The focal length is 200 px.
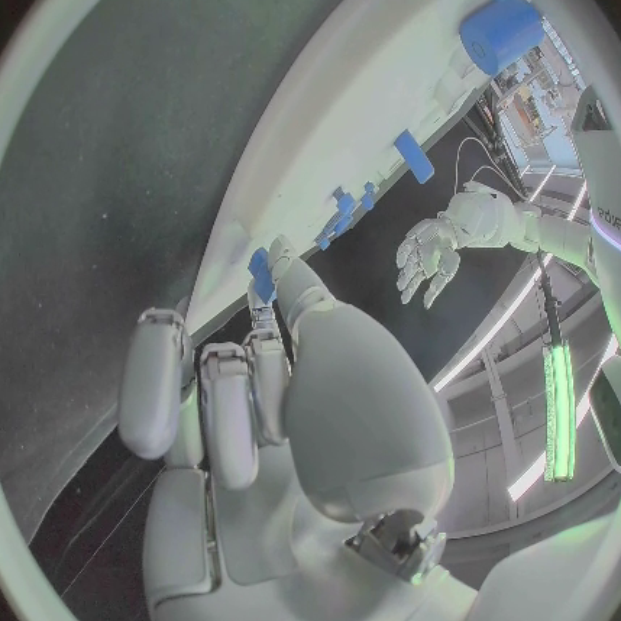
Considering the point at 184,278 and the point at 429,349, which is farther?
the point at 429,349

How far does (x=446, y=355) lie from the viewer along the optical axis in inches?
50.06

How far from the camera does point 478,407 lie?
2096mm

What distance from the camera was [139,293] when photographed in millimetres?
70

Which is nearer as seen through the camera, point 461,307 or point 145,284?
point 145,284

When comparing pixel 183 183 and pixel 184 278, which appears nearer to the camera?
pixel 183 183

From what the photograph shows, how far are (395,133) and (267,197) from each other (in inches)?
4.19

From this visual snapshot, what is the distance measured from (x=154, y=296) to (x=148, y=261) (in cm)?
2.5

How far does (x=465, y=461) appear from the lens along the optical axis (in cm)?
187.6

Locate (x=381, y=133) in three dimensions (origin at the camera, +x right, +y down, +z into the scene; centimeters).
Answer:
(4.2, -8.6, 9.6)

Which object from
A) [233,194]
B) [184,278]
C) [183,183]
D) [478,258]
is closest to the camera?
[183,183]

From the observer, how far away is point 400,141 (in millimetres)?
119

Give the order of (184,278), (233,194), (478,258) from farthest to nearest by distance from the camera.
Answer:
(478,258) → (184,278) → (233,194)

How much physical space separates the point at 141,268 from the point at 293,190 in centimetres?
7.2

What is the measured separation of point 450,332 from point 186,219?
159.3 cm

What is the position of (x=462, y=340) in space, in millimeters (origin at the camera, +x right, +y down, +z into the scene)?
(1156, 172, 1215)

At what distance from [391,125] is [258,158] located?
0.277ft

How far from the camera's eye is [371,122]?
76 millimetres

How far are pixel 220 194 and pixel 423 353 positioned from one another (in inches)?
60.17

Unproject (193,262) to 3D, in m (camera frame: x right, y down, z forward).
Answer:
(-0.066, -0.022, 0.097)

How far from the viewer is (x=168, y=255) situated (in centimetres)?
7.4

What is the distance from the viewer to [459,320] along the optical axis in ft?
3.901

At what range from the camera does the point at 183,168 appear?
0.165 feet
